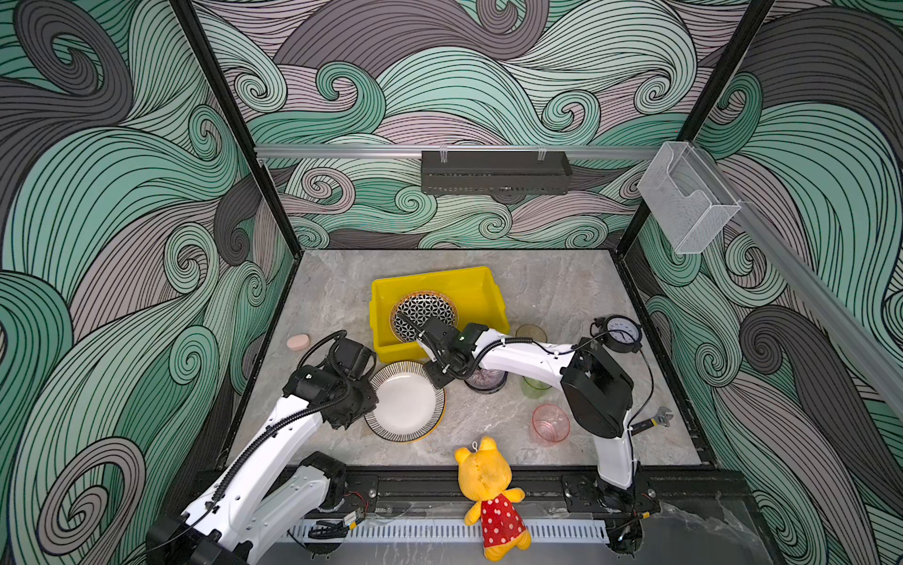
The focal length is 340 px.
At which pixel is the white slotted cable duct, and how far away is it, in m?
(567, 531), 0.712 m
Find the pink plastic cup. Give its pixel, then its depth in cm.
(549, 427), 83.7 cm
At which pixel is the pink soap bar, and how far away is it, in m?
(293, 343), 0.979 m
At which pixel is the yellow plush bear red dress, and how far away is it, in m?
(485, 475), 0.703 m
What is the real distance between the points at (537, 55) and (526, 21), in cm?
7.8
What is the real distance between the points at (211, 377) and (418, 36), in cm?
94.2
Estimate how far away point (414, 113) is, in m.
0.907
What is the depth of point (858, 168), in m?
0.559
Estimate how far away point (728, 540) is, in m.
0.698
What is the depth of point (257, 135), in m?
0.950
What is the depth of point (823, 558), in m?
0.613
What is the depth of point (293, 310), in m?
1.072
